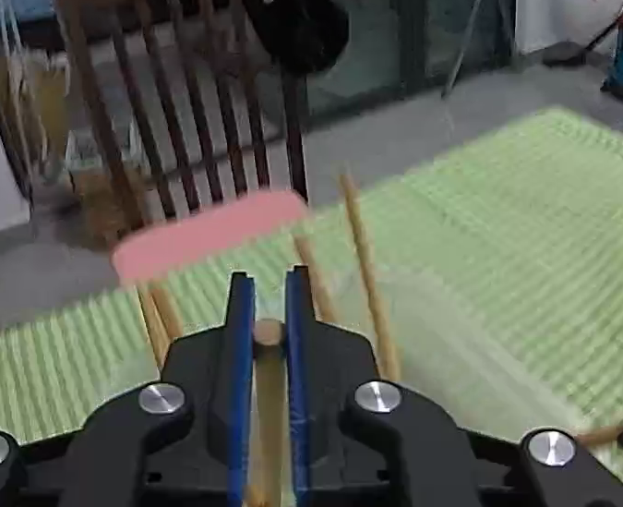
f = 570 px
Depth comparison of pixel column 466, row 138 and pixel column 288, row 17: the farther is pixel column 466, row 138.
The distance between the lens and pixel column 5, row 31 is 2.3 m.
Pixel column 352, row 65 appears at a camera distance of 2.3 m.
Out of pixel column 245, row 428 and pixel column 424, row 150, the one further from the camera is pixel column 424, row 150.
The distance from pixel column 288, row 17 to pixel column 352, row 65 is 1.5 m.
